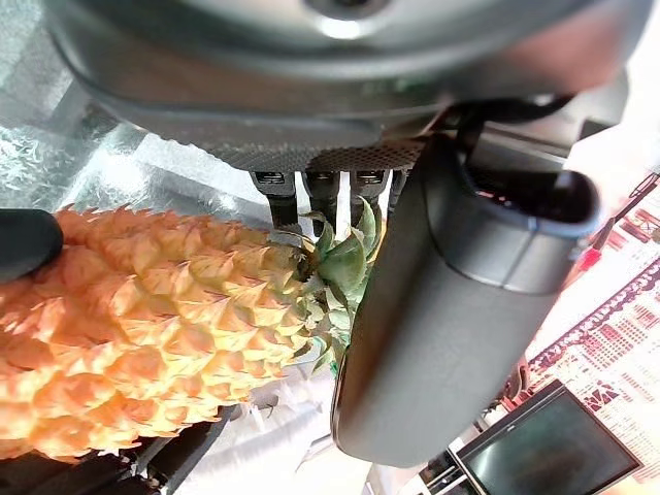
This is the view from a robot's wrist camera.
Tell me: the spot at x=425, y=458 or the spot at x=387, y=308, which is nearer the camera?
the spot at x=387, y=308

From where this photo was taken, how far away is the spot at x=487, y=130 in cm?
5.1 cm

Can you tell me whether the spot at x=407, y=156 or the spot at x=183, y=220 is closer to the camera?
the spot at x=407, y=156

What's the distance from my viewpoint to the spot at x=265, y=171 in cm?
10.4 cm

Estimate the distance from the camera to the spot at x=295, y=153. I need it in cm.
8.9 cm

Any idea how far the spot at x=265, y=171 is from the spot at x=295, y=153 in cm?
1.9 cm

